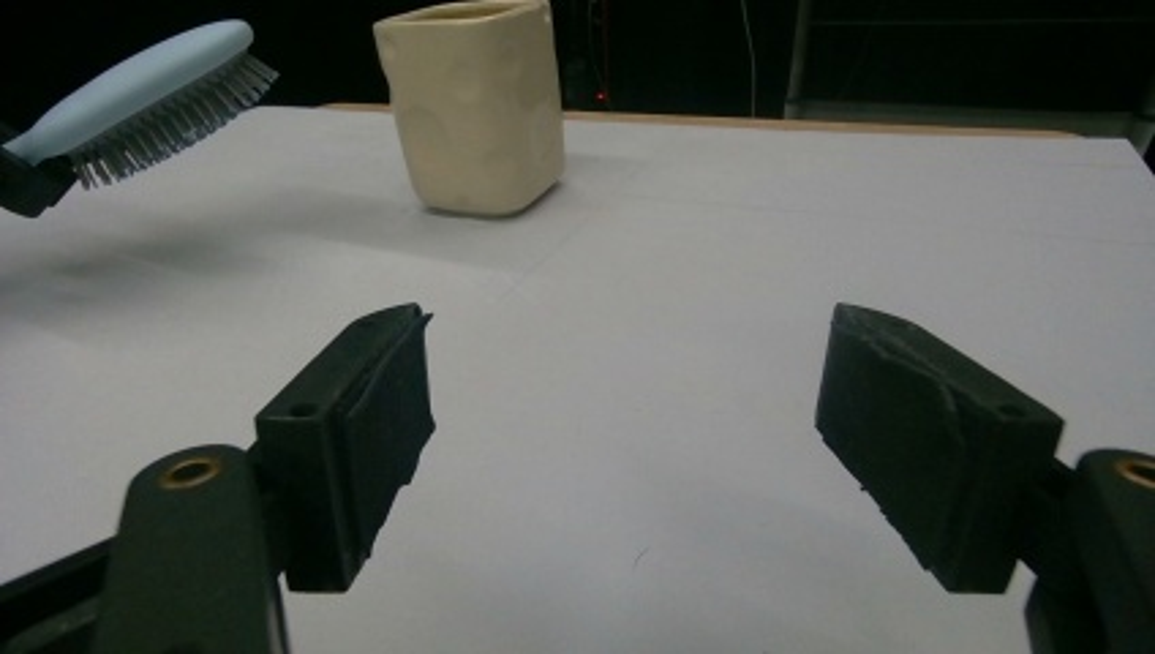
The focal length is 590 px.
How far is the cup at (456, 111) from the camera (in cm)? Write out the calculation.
Real size ~ 9.4 cm
Edge pixels: (396, 118), (559, 101)
Size in the image = sqrt((559 - 396)**2 + (118 - 101)**2) = 164 px
Depth = focal length * real size / size in the image = 590 * 9.4 / 164 = 33.8 cm
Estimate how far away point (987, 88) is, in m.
1.443
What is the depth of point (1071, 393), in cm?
19.5
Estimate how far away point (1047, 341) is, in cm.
21.8
